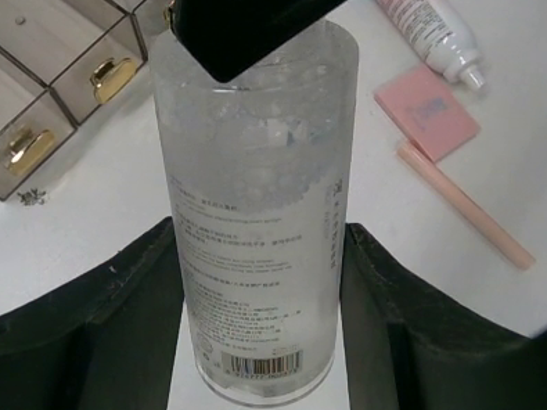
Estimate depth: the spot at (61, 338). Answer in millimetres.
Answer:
71 mm
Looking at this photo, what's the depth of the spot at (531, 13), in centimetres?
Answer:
47.0 cm
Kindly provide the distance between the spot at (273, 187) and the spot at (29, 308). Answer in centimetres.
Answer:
4.6 cm
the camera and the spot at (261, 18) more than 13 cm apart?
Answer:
no
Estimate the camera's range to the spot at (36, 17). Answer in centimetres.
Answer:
45.4 cm
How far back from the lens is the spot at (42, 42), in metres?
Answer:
0.446 m
